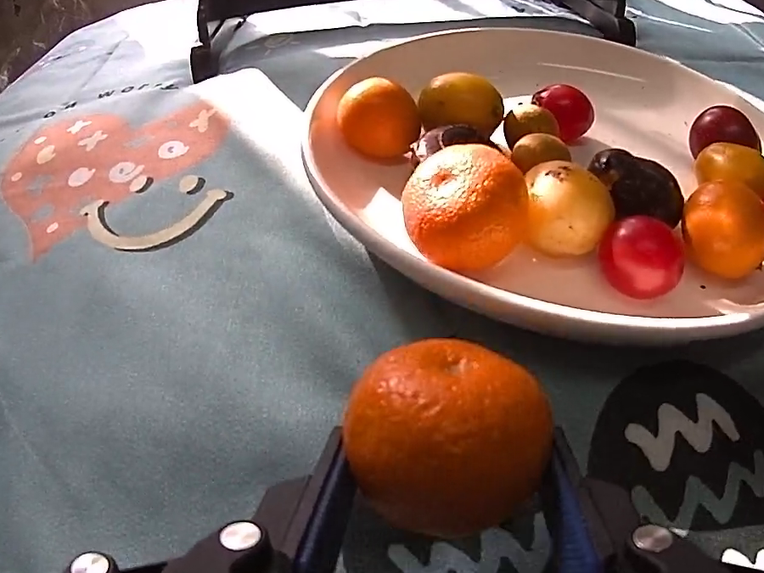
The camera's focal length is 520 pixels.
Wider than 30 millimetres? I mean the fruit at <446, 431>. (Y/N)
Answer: Y
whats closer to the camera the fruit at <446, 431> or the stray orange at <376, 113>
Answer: The fruit
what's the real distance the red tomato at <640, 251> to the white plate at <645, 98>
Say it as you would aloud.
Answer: One hundred eighty-three millimetres
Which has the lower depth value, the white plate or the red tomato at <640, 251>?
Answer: The red tomato
